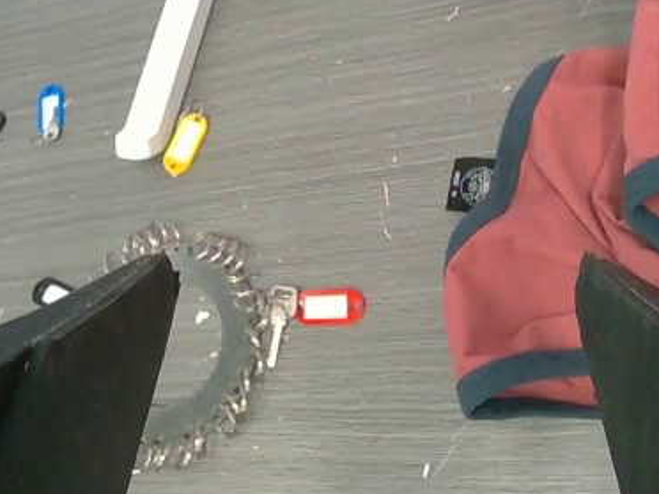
Switching this landscape shot to portrait by rotating it 90 degrees to the left, is the red-tagged key at x=317, y=305 above or below the yellow key at x=192, y=128?

Above.

Would a coin placed midway between the red-tagged key at x=317, y=305 and the yellow key at x=192, y=128 be on the right of the yellow key at x=192, y=128 in the photo?

Yes.

Counting pixel rows from the top of the image, which of the red-tagged key at x=317, y=305 or the yellow key at x=192, y=128 has the higher row index?

The red-tagged key.

